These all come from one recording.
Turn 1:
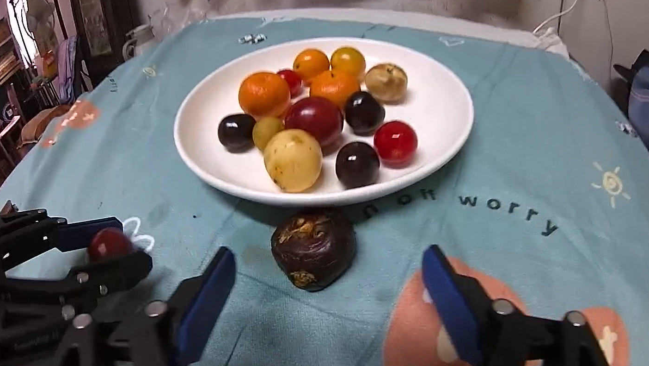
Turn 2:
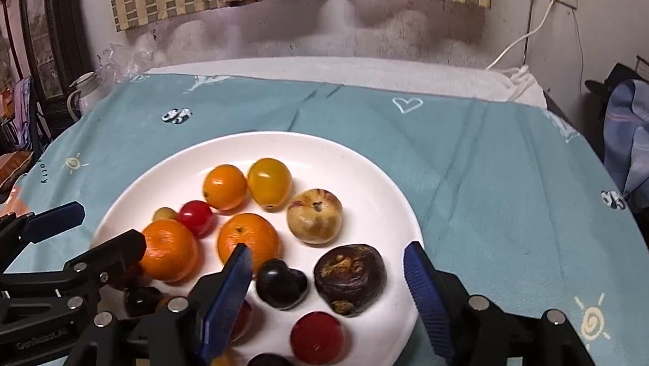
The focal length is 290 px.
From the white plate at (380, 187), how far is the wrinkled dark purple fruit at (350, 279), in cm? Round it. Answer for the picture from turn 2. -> It's about 8 centimetres.
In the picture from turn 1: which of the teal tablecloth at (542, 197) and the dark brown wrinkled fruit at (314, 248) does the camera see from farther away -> The teal tablecloth is the farther one.
